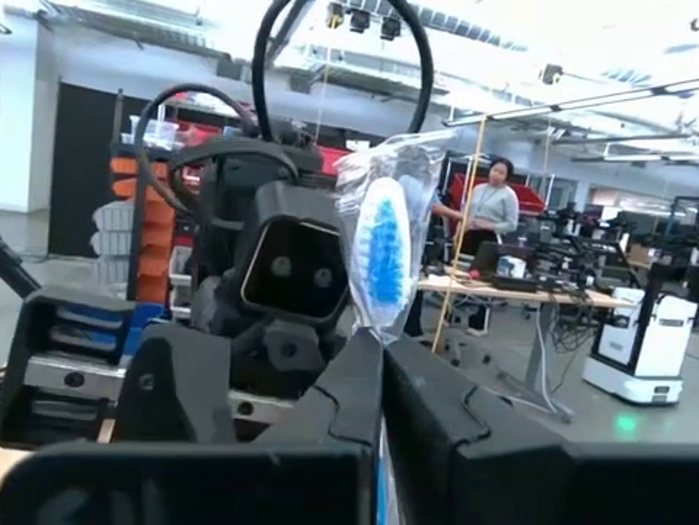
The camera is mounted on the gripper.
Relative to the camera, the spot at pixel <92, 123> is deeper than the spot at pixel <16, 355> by 3.73 metres.
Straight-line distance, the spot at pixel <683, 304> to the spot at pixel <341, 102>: 3.63 metres.
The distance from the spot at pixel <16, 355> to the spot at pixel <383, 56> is 5.13 metres.
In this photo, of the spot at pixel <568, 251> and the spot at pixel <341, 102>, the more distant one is the spot at pixel <341, 102>.
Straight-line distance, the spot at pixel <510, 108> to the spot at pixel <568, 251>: 2.40 metres.
